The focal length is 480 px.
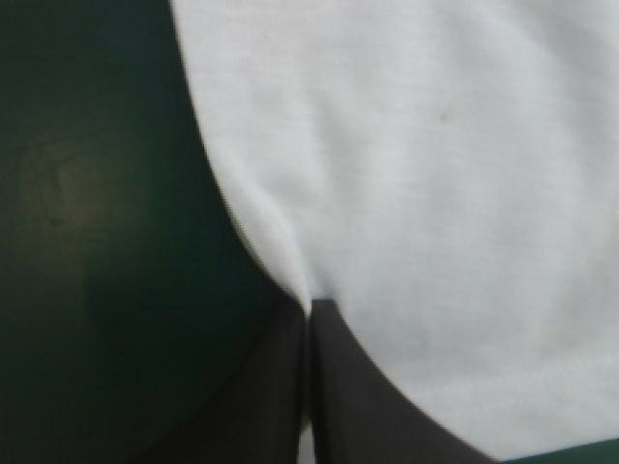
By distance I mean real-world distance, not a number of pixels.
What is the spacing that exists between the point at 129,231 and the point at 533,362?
0.106 m

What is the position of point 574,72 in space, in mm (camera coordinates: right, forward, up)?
(65, 118, 33)

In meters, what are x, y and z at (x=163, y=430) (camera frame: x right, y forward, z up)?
(-0.034, 0.116, -0.054)

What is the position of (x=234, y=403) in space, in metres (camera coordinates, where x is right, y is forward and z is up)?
(-0.011, 0.073, -0.030)

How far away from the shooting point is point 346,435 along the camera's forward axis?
0.064 metres

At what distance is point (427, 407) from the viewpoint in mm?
121

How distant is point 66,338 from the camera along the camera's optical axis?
110 mm

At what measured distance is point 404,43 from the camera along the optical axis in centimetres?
11.1

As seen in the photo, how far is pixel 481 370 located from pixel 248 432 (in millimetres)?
79

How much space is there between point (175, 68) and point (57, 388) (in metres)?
0.079

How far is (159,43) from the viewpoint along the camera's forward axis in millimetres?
99

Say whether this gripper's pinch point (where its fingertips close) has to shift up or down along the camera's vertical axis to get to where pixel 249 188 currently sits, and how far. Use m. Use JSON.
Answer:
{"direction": "up", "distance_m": 0.036}

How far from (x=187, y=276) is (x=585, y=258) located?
99mm

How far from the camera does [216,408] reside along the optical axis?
0.236ft

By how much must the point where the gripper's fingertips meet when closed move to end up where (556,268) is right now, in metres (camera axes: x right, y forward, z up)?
(0.062, 0.002, 0.016)

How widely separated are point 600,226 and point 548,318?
2.7 cm

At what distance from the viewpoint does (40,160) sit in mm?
101

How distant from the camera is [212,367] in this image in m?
0.114

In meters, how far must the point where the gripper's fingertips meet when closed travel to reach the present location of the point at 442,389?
0.037

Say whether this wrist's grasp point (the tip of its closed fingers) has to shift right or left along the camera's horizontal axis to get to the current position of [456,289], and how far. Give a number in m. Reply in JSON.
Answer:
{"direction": "right", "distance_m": 0.036}

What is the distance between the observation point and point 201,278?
0.358 feet
